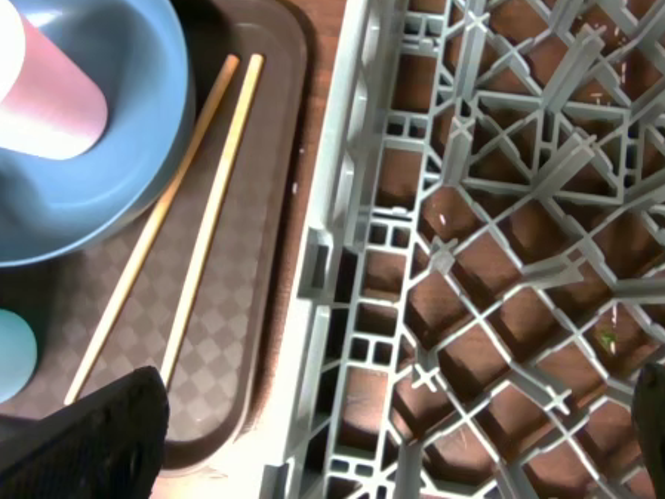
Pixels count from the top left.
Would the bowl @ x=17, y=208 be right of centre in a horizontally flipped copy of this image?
yes
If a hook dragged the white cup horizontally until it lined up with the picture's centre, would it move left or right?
right
